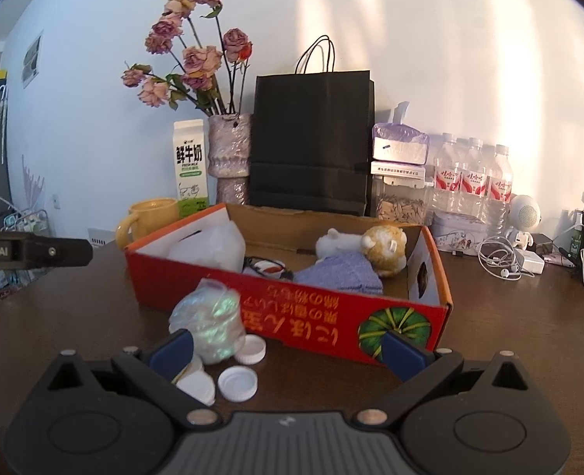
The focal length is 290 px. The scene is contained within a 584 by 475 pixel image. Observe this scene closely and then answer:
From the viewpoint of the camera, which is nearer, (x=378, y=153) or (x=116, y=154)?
(x=378, y=153)

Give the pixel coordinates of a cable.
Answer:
(268,267)

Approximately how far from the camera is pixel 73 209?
1150 millimetres

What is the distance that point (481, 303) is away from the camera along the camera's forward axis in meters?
0.320

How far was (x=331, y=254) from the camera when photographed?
0.378 m

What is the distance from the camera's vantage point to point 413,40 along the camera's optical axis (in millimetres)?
501

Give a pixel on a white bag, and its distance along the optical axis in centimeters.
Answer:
(214, 244), 29.8 centimeters

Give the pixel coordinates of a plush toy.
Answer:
[365, 246]

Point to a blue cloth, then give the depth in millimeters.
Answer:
(342, 275), 292 millimeters

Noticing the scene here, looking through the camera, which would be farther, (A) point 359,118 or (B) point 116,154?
(B) point 116,154

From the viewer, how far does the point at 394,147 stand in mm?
480

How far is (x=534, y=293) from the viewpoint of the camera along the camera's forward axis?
1.111 ft

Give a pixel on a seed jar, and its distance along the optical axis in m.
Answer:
(400, 205), 0.522 m

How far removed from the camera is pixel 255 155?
2.013 ft

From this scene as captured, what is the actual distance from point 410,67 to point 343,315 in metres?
0.588

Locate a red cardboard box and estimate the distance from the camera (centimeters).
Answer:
[326,314], 22.3 centimeters

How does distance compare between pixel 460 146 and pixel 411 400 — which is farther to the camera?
pixel 460 146

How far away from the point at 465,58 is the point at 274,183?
53.6 cm

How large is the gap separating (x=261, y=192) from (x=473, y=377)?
594mm

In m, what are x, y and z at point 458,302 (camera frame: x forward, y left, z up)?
(0.324, -0.217, -0.080)

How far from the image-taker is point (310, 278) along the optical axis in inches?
11.99

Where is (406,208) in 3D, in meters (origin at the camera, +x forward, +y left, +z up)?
(0.519, -0.216, 0.059)

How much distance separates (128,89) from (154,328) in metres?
0.947
